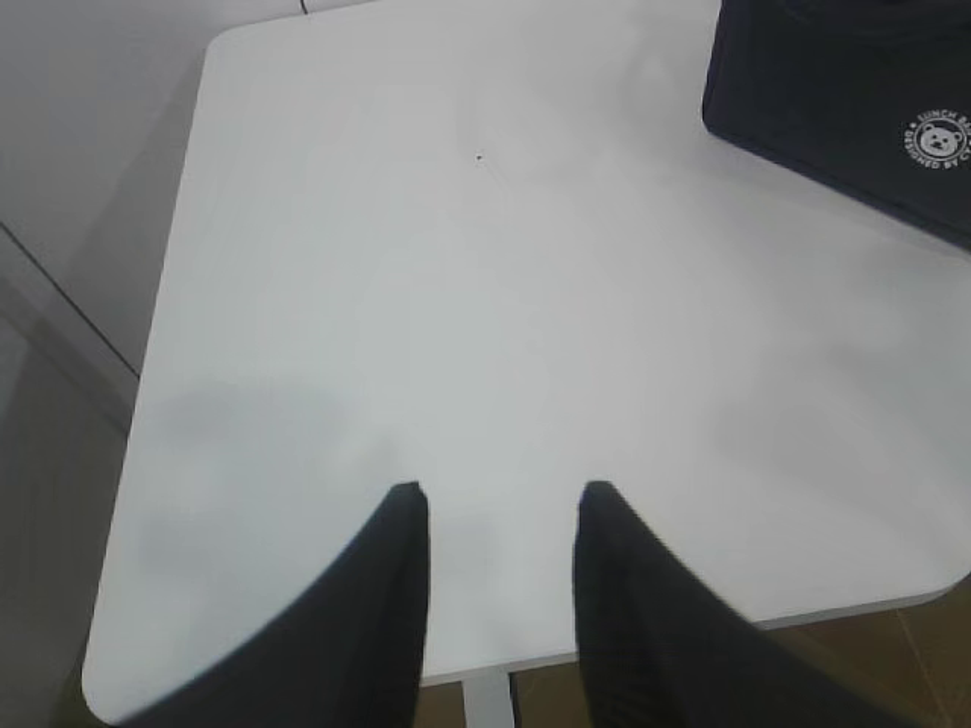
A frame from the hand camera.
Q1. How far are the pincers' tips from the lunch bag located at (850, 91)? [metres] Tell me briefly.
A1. The lunch bag located at (850, 91) lies roughly 0.355 metres from the fingertips.

